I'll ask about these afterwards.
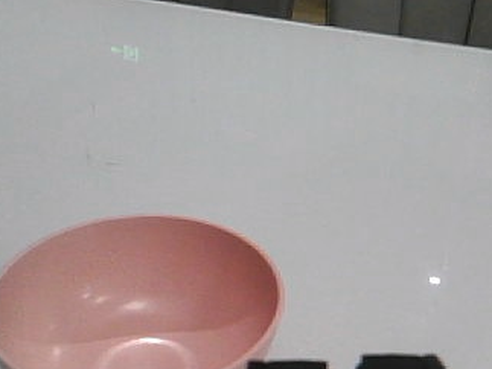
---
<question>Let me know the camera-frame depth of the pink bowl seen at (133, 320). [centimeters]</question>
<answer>40.8 cm</answer>
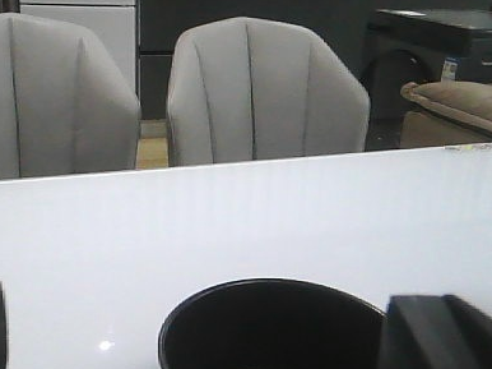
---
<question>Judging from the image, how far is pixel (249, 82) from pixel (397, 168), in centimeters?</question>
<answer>49.8 cm</answer>
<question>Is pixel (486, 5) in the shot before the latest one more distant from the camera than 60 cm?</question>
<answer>Yes</answer>
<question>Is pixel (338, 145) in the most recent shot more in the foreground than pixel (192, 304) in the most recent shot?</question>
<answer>No</answer>
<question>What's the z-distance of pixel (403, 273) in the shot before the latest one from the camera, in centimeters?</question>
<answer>47.4 cm</answer>
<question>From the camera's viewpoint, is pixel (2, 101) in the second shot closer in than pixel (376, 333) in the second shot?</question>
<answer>No</answer>
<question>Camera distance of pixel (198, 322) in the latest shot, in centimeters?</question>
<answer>46.8 cm</answer>
